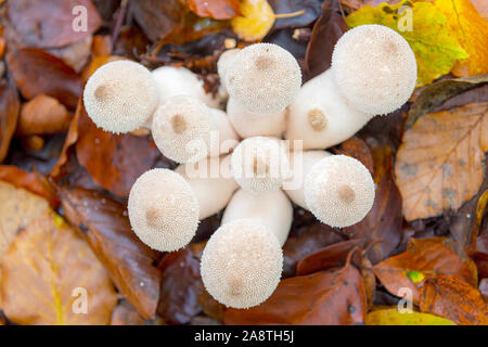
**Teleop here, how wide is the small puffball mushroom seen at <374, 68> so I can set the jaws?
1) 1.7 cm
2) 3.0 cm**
2)

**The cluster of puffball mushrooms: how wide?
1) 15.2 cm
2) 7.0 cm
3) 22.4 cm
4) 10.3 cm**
4)

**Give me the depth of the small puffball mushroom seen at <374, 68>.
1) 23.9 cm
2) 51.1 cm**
1)

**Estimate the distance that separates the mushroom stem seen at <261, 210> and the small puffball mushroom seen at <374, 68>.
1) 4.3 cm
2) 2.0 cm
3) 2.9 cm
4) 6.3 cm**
4)

